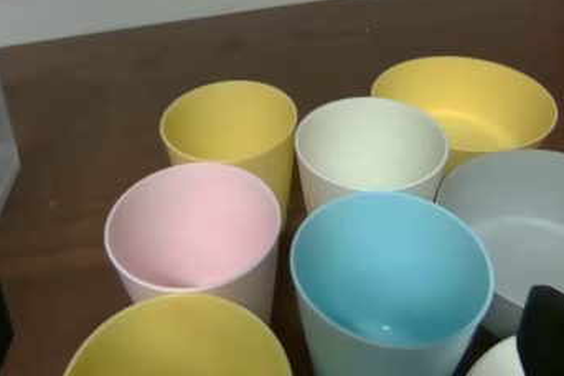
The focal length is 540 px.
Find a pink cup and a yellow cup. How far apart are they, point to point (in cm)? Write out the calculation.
Pink cup: at (197, 220), depth ~ 27.6 cm
Yellow cup: at (182, 365), depth ~ 21.1 cm
Offset in the image plane ~ 4.7 cm
Depth offset = 27.6 - 21.1 = 6.5 cm
Straight-line distance = sqrt(offset in the image plane**2 + depth offset**2) = sqrt(4.7**2 + 6.5**2) = 8.0 cm
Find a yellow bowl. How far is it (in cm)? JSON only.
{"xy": [230, 122], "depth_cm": 33.3}
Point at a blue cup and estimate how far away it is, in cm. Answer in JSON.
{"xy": [390, 264], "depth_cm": 25.2}
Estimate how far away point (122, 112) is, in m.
0.463
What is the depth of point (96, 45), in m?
0.579
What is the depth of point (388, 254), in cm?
25.0
